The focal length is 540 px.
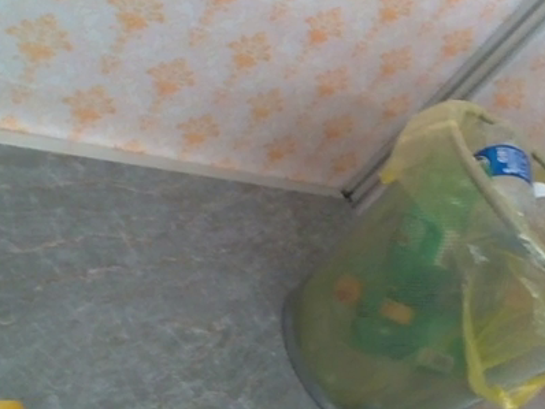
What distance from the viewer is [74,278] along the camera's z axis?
0.48m

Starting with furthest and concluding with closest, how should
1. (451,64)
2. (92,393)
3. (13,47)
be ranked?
(451,64), (13,47), (92,393)

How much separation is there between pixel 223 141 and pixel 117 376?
37.2 centimetres

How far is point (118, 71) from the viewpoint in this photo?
1.899ft

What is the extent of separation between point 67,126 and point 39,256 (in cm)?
18.9

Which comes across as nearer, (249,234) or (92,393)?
(92,393)

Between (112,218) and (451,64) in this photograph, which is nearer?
(112,218)

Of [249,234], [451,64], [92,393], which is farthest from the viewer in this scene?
[451,64]

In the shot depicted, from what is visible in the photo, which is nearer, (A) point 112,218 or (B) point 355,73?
(A) point 112,218

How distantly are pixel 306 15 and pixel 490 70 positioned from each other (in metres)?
0.32

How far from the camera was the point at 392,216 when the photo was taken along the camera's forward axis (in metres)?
0.49

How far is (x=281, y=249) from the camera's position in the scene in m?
0.69

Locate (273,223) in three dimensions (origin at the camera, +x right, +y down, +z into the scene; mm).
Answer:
(1, 26, 719)

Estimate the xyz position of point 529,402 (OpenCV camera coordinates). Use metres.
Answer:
(0.346, 0.267, 0.704)

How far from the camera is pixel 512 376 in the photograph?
1.451 feet

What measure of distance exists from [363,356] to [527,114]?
0.46 meters

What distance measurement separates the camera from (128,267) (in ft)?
1.72

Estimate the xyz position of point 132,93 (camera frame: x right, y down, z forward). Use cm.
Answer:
(-15.6, -12.3, 60.8)

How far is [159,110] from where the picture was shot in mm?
641

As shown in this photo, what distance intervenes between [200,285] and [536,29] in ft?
1.89

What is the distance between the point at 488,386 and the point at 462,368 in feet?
0.09

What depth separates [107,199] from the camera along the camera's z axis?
22.39 inches

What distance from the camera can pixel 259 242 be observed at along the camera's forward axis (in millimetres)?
673
